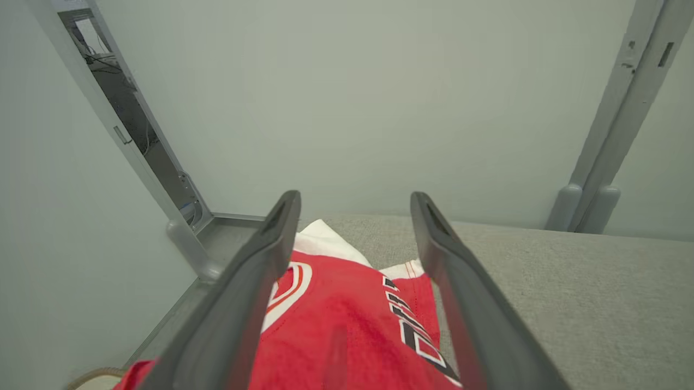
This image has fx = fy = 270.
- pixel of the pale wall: [353, 107]
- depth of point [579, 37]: 36 cm.
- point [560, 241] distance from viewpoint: 28 cm.
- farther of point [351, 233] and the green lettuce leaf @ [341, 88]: No green lettuce leaf visible.
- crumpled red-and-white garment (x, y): [336, 319]
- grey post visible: Yes.
